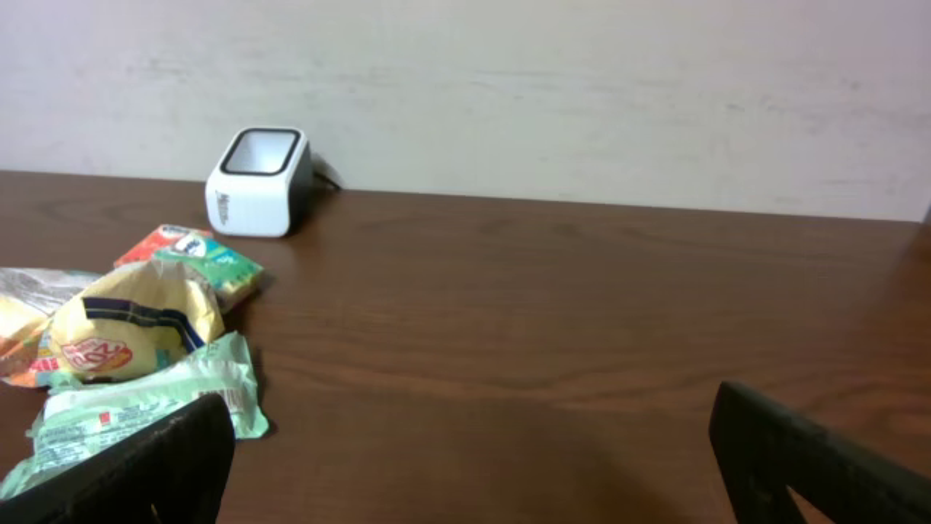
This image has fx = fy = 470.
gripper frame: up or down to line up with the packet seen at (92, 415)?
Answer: Down
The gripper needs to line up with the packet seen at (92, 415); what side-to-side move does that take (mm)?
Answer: Left 209 millimetres
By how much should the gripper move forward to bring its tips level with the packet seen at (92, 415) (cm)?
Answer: 13.0 centimetres
